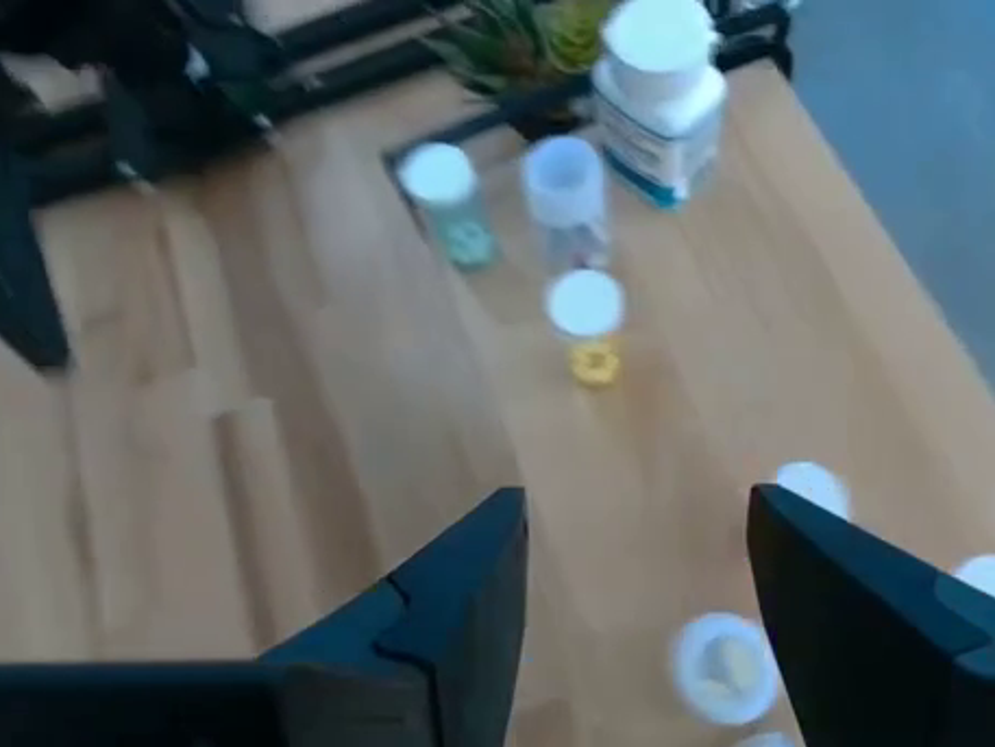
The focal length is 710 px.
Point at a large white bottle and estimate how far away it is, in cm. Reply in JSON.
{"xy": [658, 79], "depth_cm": 26.5}
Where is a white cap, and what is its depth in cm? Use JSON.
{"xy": [434, 170], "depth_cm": 27.7}
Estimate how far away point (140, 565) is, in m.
0.446
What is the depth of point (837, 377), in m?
0.304
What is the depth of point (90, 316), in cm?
50.8
